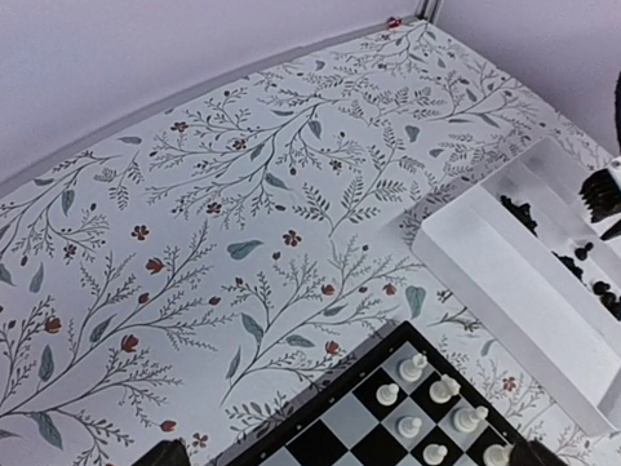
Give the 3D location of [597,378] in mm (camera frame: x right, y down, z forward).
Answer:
(275, 141, 347)

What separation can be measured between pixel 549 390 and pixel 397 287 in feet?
0.563

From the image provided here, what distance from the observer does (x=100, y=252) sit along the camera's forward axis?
372 millimetres

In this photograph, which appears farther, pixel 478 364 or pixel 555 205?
pixel 555 205

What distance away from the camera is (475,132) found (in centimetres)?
53.4

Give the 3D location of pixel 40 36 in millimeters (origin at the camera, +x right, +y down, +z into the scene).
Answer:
(-269, -193, 352)

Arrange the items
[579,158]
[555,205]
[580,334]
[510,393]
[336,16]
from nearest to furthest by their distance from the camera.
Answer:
1. [510,393]
2. [580,334]
3. [555,205]
4. [579,158]
5. [336,16]

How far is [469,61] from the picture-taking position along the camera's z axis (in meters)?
0.642

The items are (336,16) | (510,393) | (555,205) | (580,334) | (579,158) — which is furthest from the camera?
(336,16)

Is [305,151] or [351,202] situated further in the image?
[305,151]

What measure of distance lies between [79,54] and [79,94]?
50 mm

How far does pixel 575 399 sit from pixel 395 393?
172 mm

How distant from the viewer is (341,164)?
1.532 feet

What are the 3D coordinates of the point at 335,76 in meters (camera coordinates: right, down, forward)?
(0.031, -0.209, 0.563)

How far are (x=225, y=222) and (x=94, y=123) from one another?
0.737ft

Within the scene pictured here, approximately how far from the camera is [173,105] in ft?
1.624

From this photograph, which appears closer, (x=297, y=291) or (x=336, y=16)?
(x=297, y=291)

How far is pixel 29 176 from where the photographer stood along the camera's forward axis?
41.3 centimetres

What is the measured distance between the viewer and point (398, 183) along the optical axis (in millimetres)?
460

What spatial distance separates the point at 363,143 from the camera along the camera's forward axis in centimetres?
49.0

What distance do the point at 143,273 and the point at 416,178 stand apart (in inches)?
11.63

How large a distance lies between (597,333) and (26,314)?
545 millimetres

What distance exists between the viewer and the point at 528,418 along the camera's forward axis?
0.322 metres
